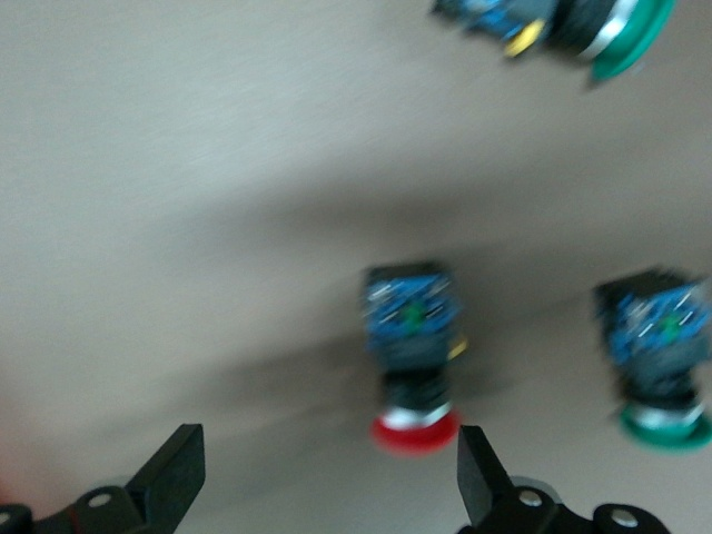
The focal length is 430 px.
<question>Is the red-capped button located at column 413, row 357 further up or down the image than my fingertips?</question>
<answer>up</answer>
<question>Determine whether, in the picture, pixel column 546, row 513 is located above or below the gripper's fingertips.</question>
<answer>below</answer>
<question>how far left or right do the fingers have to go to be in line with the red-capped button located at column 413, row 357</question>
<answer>right by 1.3 in</answer>
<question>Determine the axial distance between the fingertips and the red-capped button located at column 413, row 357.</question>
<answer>about 0.8 in</answer>
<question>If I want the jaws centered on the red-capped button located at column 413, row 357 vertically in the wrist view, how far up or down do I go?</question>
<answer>up by 1.0 in</answer>
